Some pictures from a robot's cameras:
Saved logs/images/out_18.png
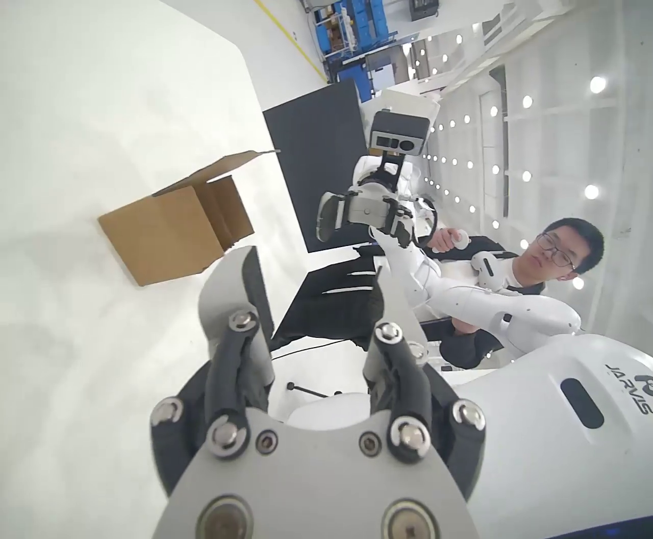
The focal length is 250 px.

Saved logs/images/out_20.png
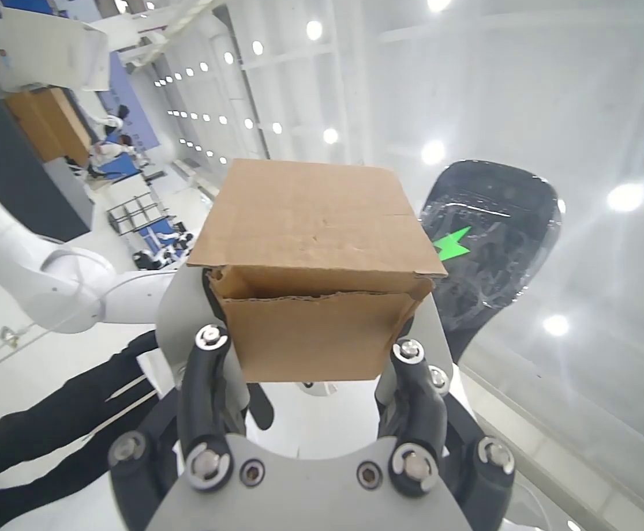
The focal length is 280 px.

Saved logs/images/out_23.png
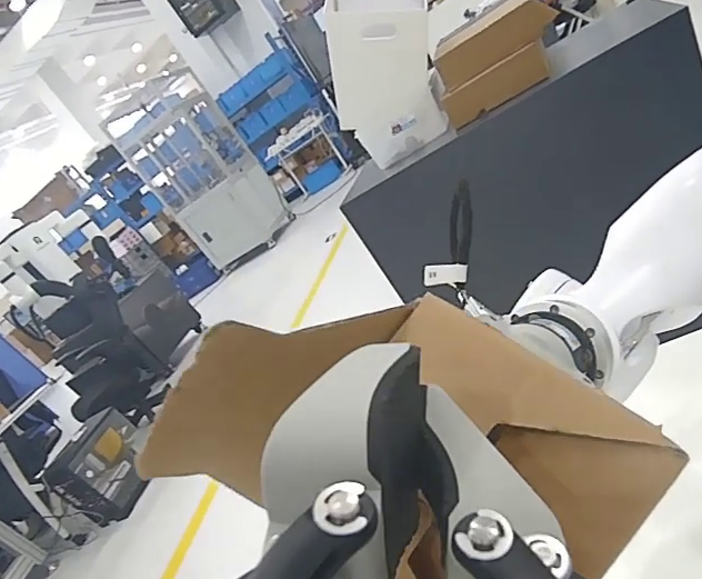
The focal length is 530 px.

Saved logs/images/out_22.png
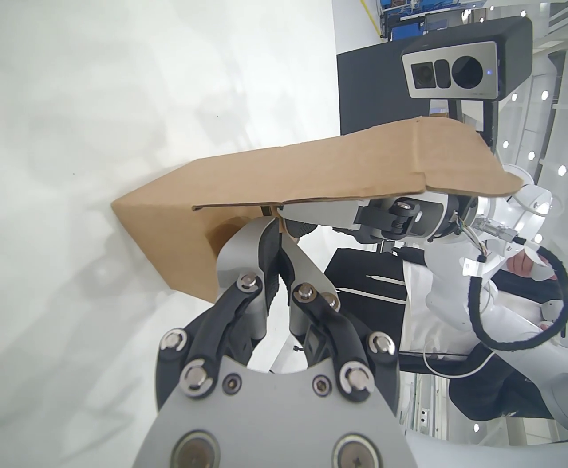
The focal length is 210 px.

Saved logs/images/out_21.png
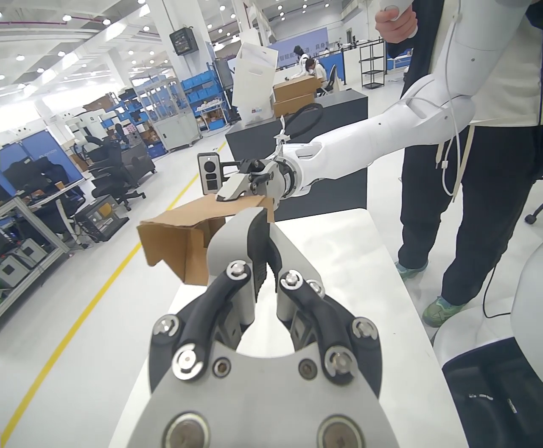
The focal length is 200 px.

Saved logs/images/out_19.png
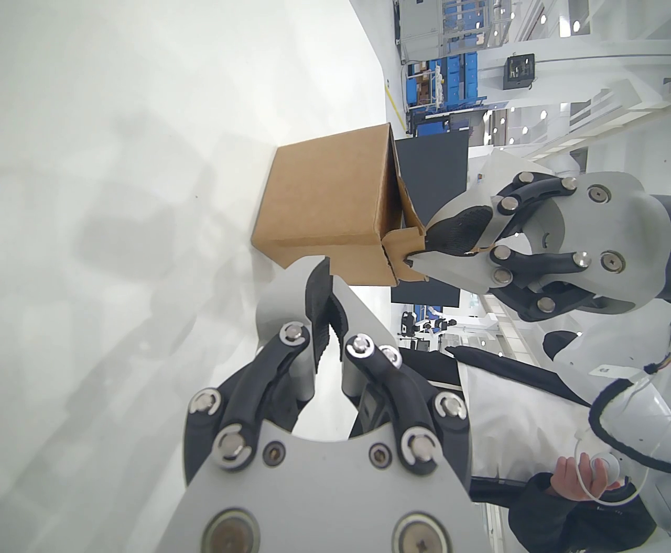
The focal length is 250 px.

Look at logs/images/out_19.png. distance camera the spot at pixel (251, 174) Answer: 16.5 cm
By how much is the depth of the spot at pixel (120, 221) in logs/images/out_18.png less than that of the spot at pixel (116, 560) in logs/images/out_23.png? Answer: 220.3 cm
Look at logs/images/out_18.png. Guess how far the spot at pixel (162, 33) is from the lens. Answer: 33.6 cm
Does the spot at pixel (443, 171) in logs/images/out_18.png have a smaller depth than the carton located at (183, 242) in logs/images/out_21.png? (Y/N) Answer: N
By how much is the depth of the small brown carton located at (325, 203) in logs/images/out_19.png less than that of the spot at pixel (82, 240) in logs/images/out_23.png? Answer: 589.1 cm
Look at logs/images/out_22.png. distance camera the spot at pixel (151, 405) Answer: 16.6 cm
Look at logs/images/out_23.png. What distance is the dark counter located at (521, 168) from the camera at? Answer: 108.5 cm
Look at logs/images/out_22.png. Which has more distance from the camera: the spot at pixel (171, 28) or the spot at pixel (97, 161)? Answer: the spot at pixel (171, 28)
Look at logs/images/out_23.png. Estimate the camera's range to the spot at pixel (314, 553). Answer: 7.7 cm
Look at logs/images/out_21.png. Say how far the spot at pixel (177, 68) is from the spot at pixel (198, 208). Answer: 804.1 cm
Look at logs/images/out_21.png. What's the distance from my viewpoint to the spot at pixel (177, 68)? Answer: 601.9 cm
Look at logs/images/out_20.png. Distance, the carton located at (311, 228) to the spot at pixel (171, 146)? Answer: 912.6 cm
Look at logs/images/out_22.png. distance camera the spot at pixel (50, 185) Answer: 10.6 cm
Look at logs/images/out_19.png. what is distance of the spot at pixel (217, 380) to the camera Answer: 14.2 cm
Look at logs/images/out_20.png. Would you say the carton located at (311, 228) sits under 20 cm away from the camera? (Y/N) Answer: Y
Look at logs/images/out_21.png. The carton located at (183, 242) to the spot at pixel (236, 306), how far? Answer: 13.3 cm
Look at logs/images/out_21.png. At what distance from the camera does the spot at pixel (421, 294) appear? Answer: 103.8 cm
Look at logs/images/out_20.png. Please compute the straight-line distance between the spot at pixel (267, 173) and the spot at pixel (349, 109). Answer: 788.3 cm
